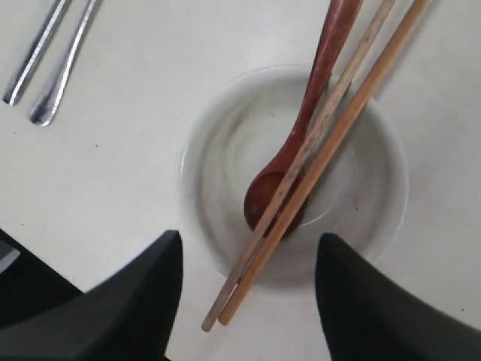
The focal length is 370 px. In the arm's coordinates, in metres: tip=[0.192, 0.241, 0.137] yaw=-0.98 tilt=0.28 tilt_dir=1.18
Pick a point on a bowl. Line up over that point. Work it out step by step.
Bowl: pixel (358, 199)
Spot straight below the gripper: (264, 207)
Offset right in the picture ≈ 0.056 m
Offset up in the picture ≈ -0.001 m
Picture right, in the arm's axes = (cos(yaw), sin(yaw)) = (cos(-0.98), sin(-0.98)) = (0.557, -0.830)
Picture up, in the arm's axes = (-sin(yaw), cos(yaw)) = (0.830, 0.557)
Move = offset right × picture right + offset up × picture up = 0.056 × (0.557, -0.830) + (-0.001) × (0.830, 0.557) = (0.030, -0.047) m
Goal = tip + move = (0.192, 0.241) + (0.030, -0.047) = (0.222, 0.194) m
Distance to move = √(0.030² + (-0.047)²) = 0.056 m
Lined up before the move (within 0.02 m)? 0.056 ≥ 0.02, so no
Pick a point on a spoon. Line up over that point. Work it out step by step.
Spoon: pixel (343, 11)
Spot straight below the gripper: (264, 207)
Offset right in the picture ≈ 0.035 m
Offset up in the picture ≈ 0.098 m
Picture right, in the arm's axes = (cos(yaw), sin(yaw)) = (cos(-0.98), sin(-0.98)) = (0.557, -0.830)
Picture up, in the arm's axes = (-sin(yaw), cos(yaw)) = (0.830, 0.557)
Move = offset right × picture right + offset up × picture up = 0.035 × (0.557, -0.830) + 0.098 × (0.830, 0.557) = (0.101, 0.026) m
Goal = tip + move = (0.192, 0.241) + (0.101, 0.026) = (0.293, 0.267) m
Distance to move = √(0.101² + 0.026²) = 0.104 m
Lined up before the move (within 0.02 m)? 0.104 ≥ 0.02, so no
